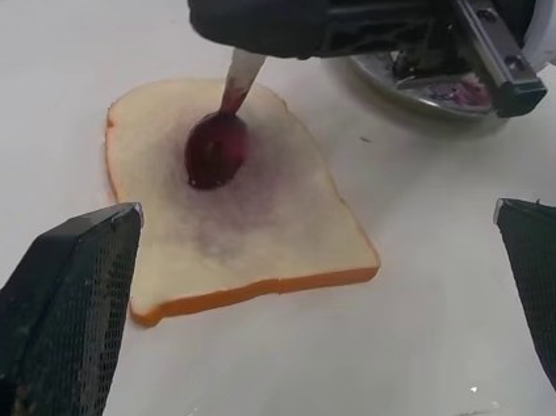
Operator: Where in the image do you see the bread slice, and how far from the camera (in mm)? Answer "can't see it" if you can't see it.
Robot: 239,205, 232 millimetres
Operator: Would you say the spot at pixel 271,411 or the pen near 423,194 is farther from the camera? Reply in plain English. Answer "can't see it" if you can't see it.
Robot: can't see it
Operator: The spot at pixel 484,395 closer than the spot at pixel 513,93? Write 1 for yes and 0 for no.
Robot: 0
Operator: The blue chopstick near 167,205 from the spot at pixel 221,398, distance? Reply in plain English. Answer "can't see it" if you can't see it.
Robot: can't see it
Operator: Can you measure the spot at pixel 539,135 to the spot at pixel 95,120? Reply in plain English.
Robot: The spot at pixel 539,135 and the spot at pixel 95,120 are 275 millimetres apart.
